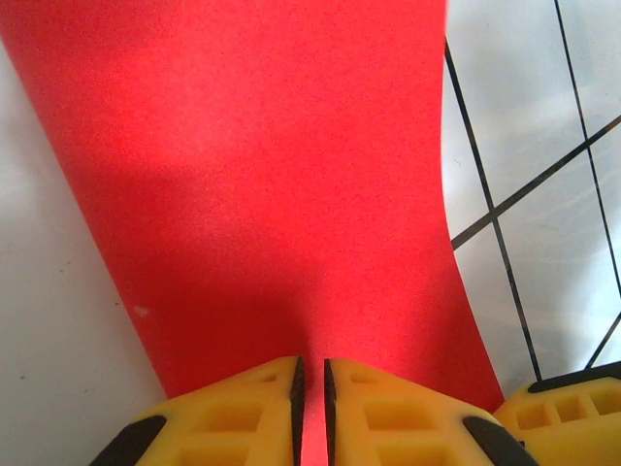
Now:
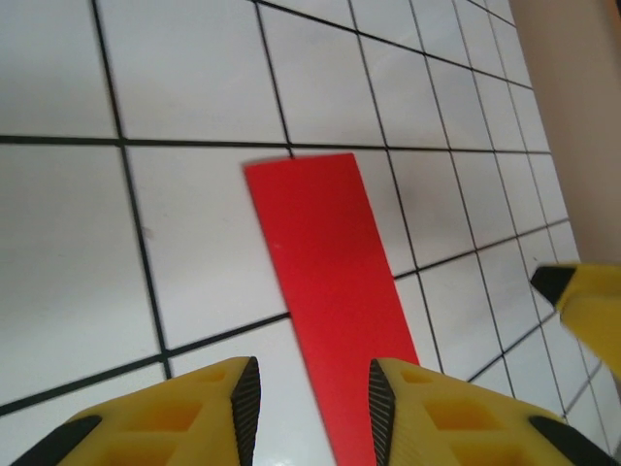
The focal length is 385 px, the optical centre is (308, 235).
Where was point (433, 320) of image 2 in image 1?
[522, 302]
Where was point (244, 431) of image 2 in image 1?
on the gripper
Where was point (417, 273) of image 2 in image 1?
[494, 218]
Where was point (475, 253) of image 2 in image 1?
[587, 150]
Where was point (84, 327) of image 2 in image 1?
out of view
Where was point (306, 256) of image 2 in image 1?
[224, 270]
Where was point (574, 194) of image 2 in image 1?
out of view
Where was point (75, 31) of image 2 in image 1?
out of view
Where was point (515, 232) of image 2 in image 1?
out of view
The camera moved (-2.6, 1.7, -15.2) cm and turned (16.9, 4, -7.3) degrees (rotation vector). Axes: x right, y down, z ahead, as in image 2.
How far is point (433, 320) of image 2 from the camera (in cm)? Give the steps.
In image 1: (522, 302)
Lens distortion: small
With the camera's turn undone = (522, 302) rotated by (-16.9, -4, 7.3) degrees = (491, 452)
Disparity in y = 452 - 320 = 132 px
Pixels from centre = 452 - 235 = 217 px
Depth = (focal length * move down - pixels from centre * move ahead) / disparity = (385 * 1.7 - 217 * (-15.2)) / 132 = (654.5 - (-3298.4)) / 132 = 3952.9 / 132 = 29.9 cm
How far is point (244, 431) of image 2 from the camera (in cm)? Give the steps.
In image 1: it moves with the camera, so can't triangulate
Depth by eye ~ 8.2 cm
